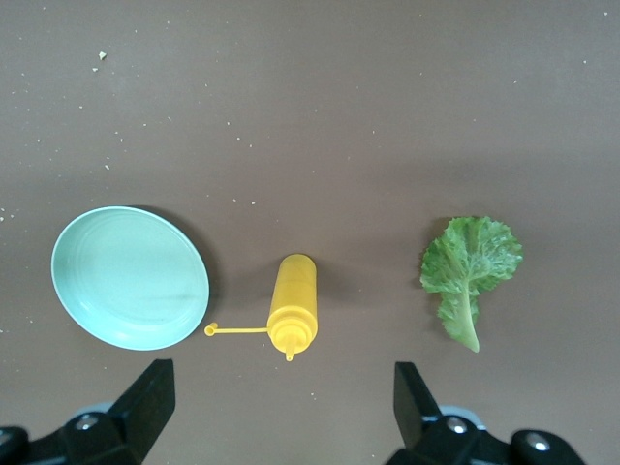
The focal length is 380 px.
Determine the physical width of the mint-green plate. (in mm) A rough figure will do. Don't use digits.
one hundred ninety-eight millimetres
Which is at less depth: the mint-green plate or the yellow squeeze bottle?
the yellow squeeze bottle
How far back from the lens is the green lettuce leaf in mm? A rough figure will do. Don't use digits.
four hundred forty-eight millimetres
